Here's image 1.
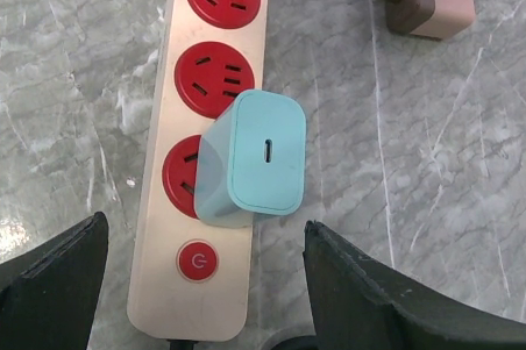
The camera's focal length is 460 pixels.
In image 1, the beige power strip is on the left.
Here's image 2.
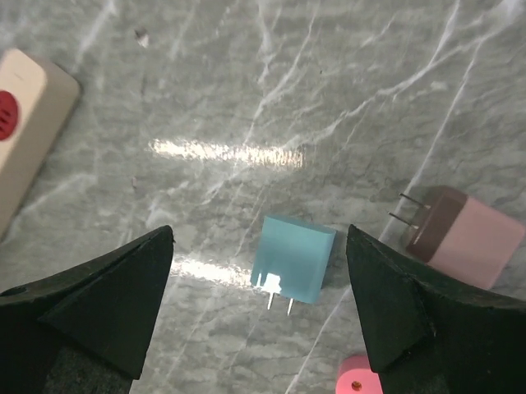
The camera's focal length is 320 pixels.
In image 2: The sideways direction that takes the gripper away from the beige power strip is right.
